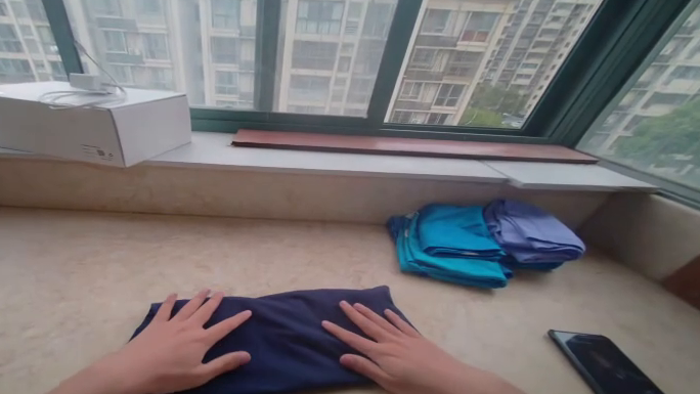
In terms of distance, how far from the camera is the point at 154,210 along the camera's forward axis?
64.6cm

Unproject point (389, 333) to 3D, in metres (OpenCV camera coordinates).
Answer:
(0.048, 0.228, 0.410)

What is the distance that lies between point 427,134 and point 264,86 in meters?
0.456

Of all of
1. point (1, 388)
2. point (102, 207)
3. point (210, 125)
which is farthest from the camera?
point (210, 125)

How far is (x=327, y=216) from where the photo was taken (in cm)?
72.3

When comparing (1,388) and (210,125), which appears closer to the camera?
(1,388)

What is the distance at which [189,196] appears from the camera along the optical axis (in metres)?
0.634

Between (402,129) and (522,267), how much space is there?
517 millimetres

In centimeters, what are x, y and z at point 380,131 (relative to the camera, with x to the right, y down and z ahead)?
(6.9, -22.3, 90.8)

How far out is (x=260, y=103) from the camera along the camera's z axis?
2.703 feet

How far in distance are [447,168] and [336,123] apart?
30.7 cm

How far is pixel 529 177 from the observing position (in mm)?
746

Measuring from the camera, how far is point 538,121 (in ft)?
3.381

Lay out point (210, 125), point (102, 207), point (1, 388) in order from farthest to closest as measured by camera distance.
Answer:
1. point (210, 125)
2. point (102, 207)
3. point (1, 388)

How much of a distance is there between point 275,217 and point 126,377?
497 mm

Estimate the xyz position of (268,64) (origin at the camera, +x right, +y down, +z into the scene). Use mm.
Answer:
(-189, -399, 754)

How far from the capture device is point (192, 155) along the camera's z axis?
62.4 cm

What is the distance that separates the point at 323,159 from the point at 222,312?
45.5cm

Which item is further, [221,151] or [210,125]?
[210,125]

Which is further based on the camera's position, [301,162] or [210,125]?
[210,125]

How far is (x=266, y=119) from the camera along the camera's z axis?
799 millimetres

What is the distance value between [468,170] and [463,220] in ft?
0.457

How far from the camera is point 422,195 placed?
72.8 cm
